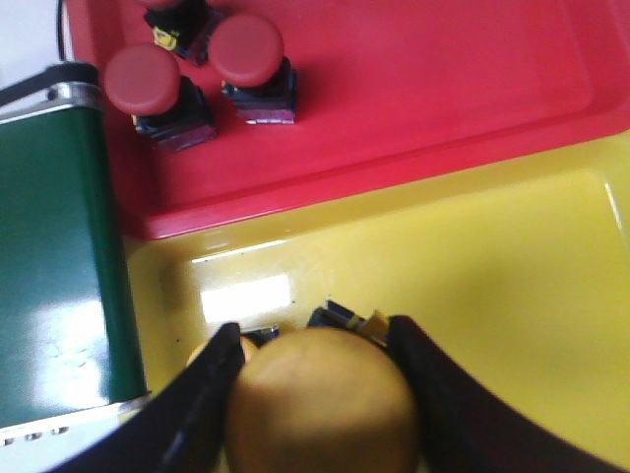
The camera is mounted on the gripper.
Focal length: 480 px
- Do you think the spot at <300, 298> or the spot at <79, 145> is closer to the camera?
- The spot at <79, 145> sits closer.
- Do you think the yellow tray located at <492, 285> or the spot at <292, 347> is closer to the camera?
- The spot at <292, 347> sits closer.
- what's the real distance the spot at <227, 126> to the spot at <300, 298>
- Straight line: 11.9 centimetres.
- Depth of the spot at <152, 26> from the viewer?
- Maybe 28.5 centimetres.
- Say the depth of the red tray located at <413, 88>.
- Approximately 31.1 centimetres.
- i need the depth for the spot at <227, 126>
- About 31.3 centimetres from the camera.
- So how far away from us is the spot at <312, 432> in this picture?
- The camera is 8.4 centimetres from the spot at <312, 432>.
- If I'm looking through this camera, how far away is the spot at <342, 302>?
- I'd estimate 29.6 centimetres.
